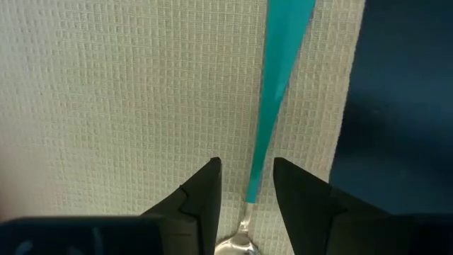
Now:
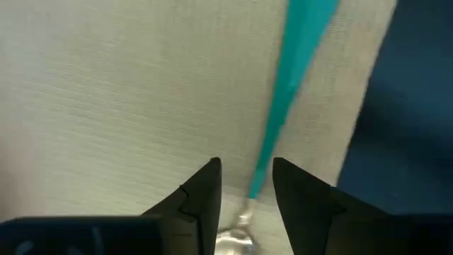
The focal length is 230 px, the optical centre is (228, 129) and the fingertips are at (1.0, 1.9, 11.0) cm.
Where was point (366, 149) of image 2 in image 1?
[355, 155]
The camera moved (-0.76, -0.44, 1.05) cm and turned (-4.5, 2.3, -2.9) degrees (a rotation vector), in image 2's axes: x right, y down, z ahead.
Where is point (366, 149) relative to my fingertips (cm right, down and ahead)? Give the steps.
In image 1: (355, 155)
Lens distortion: small
Corrected for the turn = (355, 155) rotated by (4.5, -2.3, 2.9) degrees = (341, 142)
Shift in x = 341 - 366 = -25 px
Pixels from centre = 341 - 228 = 113 px
Depth = (focal length * move right - pixels from centre * move ahead) / shift = (230 * (-0.76) - 113 * 1.05) / (-25) = (-174.8 - 118.65) / (-25) = -293.45 / (-25) = 11.7 cm
Right of the camera = (x - centre x) * depth / focal length = (366 - 228) * 11.7 / 230 = 7.0 cm
Down from the camera = (y - centre y) * depth / focal length = (149 - 129) * 11.7 / 230 = 1.0 cm
Offset = (right, down, depth) - fingertips = (7.0, 1.0, 11.7) - (1.0, 1.9, 11.0) = (6.0, -0.9, 0.7) cm
Between the fingers? no
